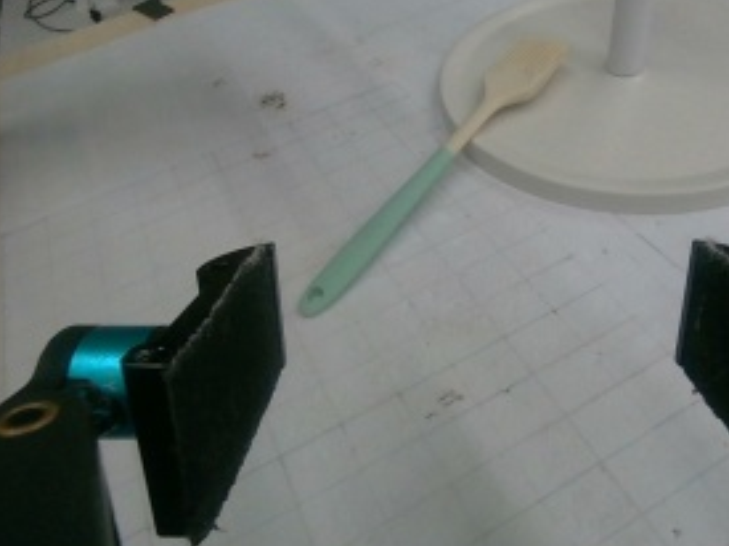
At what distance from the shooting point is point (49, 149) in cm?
38.3

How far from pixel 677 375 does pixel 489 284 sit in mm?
80

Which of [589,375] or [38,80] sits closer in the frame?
[589,375]

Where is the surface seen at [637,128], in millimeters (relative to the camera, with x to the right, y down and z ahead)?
(136, -72, 273)

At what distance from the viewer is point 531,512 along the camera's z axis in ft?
0.59

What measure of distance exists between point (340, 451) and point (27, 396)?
0.15 meters

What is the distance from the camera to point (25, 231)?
13.00 inches

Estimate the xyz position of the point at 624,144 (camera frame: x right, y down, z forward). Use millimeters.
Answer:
(126, -63, 267)

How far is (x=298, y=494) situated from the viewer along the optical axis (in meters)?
0.20

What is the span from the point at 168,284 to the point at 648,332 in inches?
8.34

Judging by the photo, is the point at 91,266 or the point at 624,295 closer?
the point at 624,295

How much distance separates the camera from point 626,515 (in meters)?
0.17

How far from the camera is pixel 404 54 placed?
0.38 meters

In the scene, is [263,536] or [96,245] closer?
[263,536]

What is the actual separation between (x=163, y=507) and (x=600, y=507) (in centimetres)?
14.9

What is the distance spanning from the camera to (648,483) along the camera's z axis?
0.583 ft

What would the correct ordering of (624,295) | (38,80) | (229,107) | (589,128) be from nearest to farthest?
(624,295) → (589,128) → (229,107) → (38,80)

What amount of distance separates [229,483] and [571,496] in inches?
5.32

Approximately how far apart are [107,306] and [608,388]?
222 mm

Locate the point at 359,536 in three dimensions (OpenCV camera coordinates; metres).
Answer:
(-0.001, 0.085, 0.188)

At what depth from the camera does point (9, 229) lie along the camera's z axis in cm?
33.4

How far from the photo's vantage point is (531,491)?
18.4 cm

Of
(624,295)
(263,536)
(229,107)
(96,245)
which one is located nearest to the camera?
(263,536)
